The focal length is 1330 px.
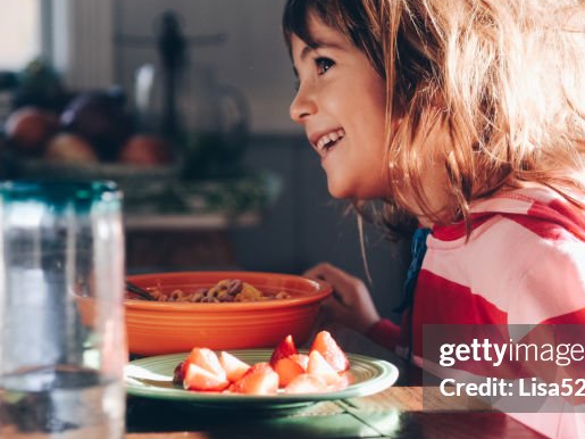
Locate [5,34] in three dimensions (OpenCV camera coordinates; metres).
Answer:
(-0.78, -0.50, 3.62)

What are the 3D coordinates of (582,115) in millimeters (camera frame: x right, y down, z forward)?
(282, -101, 1290)

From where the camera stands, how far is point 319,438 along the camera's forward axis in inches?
29.5

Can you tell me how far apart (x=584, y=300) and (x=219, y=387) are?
1.08ft

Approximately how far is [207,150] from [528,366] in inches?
76.5

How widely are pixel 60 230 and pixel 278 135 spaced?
289 cm

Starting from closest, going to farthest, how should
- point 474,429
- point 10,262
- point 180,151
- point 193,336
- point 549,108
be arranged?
point 10,262 < point 474,429 < point 193,336 < point 549,108 < point 180,151

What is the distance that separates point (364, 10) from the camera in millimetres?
1284

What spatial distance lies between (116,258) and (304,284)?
1.55 feet

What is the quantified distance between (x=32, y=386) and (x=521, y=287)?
52 cm

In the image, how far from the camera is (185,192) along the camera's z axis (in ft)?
9.22

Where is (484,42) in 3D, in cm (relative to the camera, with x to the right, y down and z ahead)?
(19, -17, 128)

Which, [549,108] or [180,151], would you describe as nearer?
[549,108]

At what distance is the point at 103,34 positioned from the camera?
11.2 feet

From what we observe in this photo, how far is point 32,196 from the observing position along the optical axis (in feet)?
2.07

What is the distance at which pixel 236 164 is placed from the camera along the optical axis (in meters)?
2.99

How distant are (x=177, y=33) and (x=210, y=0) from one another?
0.23 m

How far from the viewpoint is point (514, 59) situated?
1.27 metres

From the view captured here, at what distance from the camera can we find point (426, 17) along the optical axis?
4.18 ft

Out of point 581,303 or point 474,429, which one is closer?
point 474,429

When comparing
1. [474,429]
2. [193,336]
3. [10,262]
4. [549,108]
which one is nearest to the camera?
[10,262]

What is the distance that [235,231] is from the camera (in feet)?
11.4

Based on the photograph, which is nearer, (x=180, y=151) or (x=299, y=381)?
(x=299, y=381)
